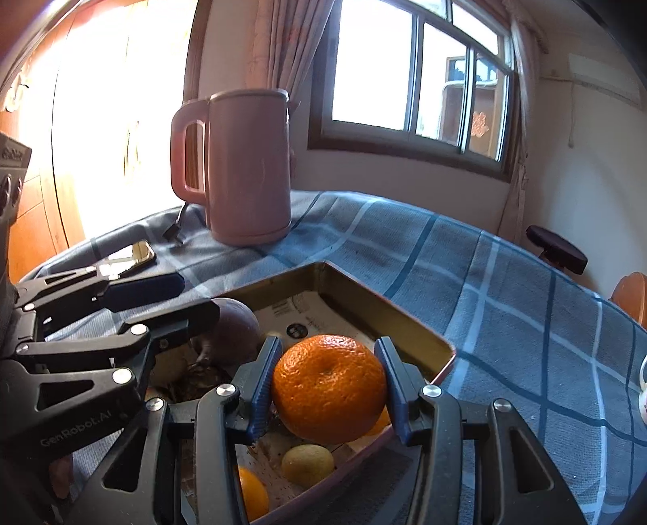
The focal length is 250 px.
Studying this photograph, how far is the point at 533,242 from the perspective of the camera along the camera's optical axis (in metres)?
1.370

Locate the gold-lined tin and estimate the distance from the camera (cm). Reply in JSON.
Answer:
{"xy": [387, 306], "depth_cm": 18.5}

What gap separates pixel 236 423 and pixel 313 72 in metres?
1.174

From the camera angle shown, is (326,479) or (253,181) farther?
(253,181)

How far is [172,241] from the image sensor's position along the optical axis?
333 millimetres

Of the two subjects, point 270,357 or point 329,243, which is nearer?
point 270,357

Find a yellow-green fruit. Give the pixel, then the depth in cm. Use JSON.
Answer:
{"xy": [307, 464], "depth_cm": 9.9}

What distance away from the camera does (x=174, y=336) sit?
9.3cm

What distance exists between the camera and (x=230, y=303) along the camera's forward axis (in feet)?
0.516

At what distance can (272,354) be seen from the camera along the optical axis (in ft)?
0.334

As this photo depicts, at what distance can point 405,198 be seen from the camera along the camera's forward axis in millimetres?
1330

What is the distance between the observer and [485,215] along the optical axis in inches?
66.82

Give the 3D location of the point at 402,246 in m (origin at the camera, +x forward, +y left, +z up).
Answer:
(0.321, -0.103, 0.043)

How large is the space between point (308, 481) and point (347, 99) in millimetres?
1344

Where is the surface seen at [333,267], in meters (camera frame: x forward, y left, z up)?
(0.223, -0.007, 0.010)

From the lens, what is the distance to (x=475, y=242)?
11.78 inches

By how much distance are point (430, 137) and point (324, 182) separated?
768 mm

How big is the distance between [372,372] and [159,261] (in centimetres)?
32.5
